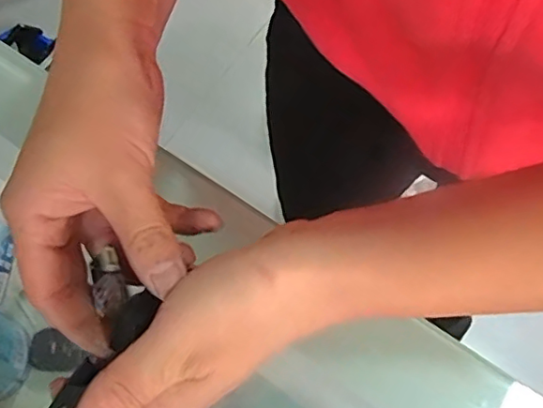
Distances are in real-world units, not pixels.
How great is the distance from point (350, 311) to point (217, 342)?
0.05 metres

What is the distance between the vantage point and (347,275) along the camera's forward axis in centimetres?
19.5

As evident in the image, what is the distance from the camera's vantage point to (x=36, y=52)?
119.5 cm

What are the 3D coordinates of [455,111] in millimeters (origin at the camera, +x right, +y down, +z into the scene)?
(90, -46, 291)

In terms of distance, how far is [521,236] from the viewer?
0.19 m

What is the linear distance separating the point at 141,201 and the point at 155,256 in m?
0.02

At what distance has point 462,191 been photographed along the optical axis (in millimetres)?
216

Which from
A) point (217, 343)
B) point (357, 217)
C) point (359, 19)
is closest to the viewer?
point (217, 343)

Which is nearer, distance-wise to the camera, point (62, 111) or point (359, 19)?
point (62, 111)

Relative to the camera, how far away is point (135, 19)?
0.739 ft

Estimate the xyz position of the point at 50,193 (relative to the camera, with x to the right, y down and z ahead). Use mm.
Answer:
(-84, -4, 210)

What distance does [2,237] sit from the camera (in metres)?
0.55

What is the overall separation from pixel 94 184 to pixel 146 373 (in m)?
0.07

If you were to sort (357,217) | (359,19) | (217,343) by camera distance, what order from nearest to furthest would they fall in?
(217,343), (357,217), (359,19)

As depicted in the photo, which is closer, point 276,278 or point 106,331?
point 276,278

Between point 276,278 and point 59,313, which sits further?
point 59,313

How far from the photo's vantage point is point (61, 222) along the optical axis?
218mm

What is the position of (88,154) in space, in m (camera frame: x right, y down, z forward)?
(-0.068, -0.018, 0.207)

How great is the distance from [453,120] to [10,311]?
1.470ft

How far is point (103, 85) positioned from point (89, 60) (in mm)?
12

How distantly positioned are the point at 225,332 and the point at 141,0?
13.8 centimetres

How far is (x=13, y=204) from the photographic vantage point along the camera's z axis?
0.21m

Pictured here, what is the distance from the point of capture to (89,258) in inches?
9.80
